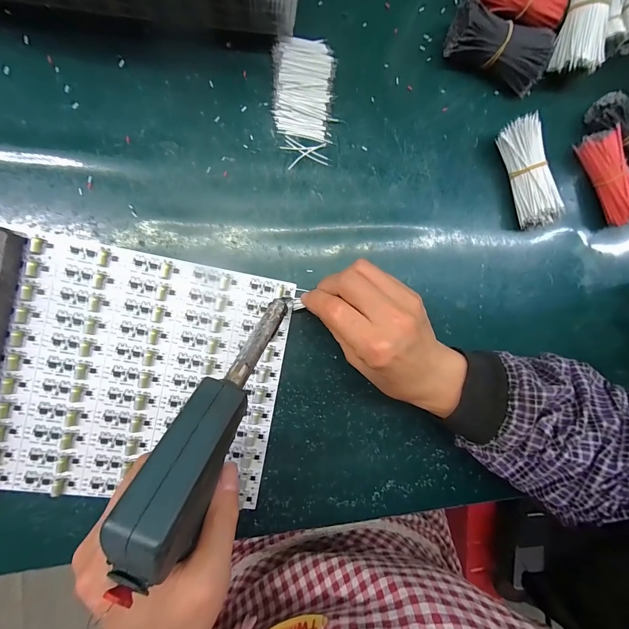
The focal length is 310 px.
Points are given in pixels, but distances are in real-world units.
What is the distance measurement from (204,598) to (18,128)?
1.116ft

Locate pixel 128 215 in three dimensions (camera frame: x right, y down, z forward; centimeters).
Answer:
(-14.8, -7.9, 24.8)

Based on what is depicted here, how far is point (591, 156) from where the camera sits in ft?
0.986

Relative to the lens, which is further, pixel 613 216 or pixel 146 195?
pixel 613 216

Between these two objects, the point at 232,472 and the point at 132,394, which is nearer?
the point at 232,472

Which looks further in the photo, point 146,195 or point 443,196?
point 443,196

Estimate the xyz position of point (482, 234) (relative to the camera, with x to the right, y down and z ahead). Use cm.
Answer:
(16.5, -7.9, 30.4)

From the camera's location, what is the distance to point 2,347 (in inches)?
9.03

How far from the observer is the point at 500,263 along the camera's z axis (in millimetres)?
306

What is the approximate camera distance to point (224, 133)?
0.853ft

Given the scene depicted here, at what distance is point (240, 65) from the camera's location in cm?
26.1

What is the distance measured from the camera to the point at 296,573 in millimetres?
246

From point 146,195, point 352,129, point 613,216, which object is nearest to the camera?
point 146,195

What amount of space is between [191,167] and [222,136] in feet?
0.121

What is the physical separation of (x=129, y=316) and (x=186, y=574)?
0.179 meters

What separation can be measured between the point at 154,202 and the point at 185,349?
0.121 m

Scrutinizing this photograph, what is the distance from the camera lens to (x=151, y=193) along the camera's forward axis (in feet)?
0.824

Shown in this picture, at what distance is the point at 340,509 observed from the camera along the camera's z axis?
11.05 inches

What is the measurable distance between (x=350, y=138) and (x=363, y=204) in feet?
0.195

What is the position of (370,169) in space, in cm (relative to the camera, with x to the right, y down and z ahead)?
(5.2, -13.3, 28.4)

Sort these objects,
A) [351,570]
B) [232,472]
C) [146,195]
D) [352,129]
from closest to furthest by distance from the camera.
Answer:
[232,472] < [351,570] < [146,195] < [352,129]

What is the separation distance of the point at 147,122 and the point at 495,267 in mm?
336

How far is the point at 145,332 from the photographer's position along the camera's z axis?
0.251m
